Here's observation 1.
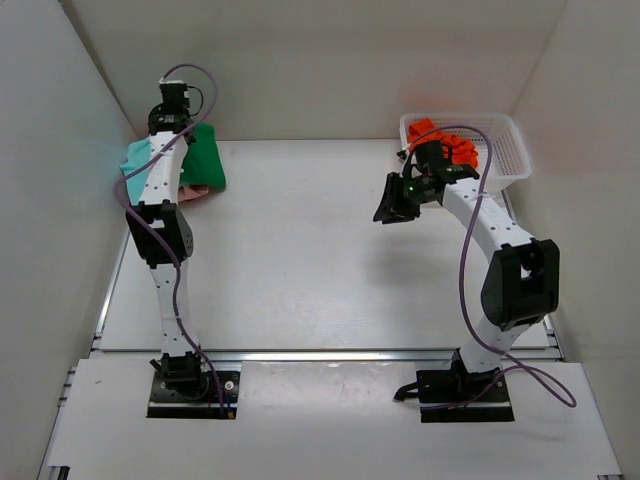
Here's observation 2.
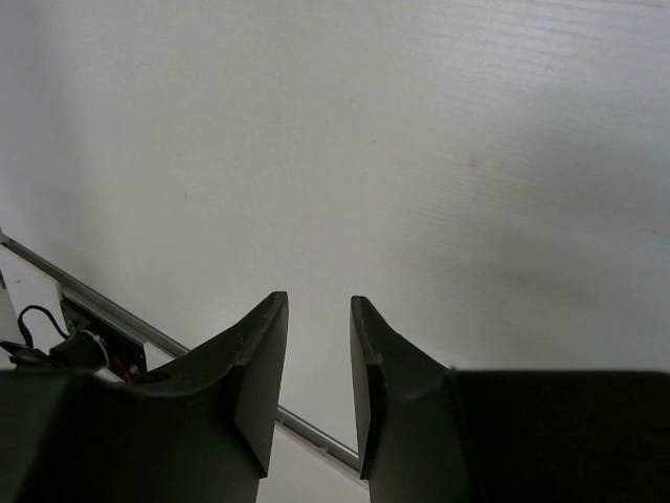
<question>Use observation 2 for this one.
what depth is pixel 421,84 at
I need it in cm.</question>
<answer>23.9 centimeters</answer>
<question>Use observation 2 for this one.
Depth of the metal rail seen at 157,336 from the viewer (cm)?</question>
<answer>52.9 centimeters</answer>
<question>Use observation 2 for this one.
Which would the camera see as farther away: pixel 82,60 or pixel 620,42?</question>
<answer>pixel 82,60</answer>
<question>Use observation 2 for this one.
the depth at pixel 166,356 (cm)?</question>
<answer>52.8 centimeters</answer>
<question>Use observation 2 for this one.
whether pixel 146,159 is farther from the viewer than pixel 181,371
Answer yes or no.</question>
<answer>yes</answer>
